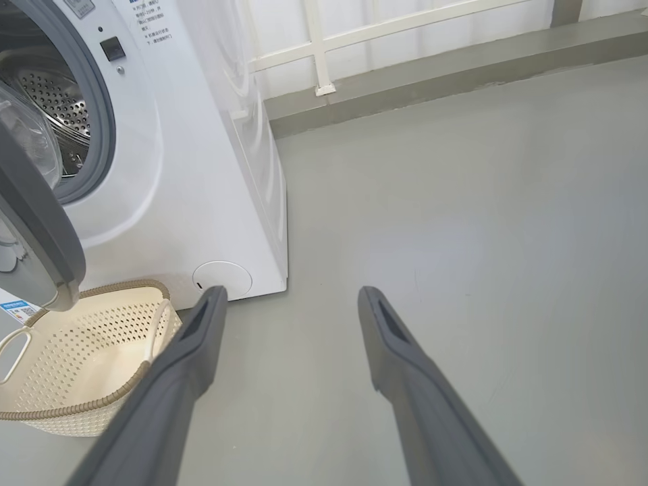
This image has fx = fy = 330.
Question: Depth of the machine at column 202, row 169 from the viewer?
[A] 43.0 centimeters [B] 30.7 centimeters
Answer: [A]

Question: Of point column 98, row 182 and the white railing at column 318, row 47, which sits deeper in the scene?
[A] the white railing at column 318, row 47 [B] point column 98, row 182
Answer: [A]

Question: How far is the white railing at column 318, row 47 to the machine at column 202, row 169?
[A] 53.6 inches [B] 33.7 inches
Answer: [B]

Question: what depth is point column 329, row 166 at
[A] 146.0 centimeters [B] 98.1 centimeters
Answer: [B]

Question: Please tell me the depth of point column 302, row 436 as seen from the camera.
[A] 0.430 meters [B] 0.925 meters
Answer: [A]

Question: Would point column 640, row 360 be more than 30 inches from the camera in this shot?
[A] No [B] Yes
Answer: [A]

